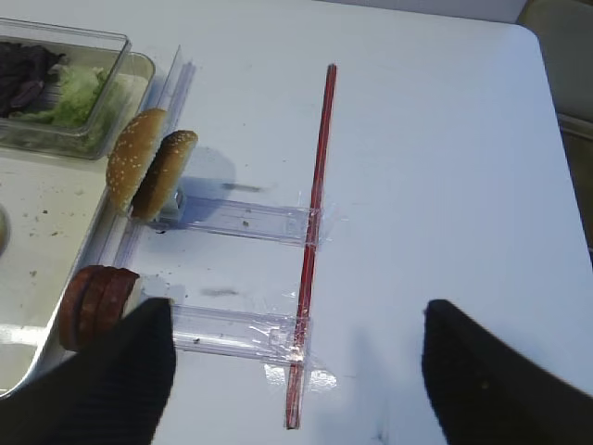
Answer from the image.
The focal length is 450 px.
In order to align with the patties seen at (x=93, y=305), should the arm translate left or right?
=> left
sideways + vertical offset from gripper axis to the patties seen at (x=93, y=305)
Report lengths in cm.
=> left: 14.5 cm, then down: 10.9 cm
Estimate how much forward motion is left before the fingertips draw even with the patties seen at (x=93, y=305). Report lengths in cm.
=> 17.7 cm
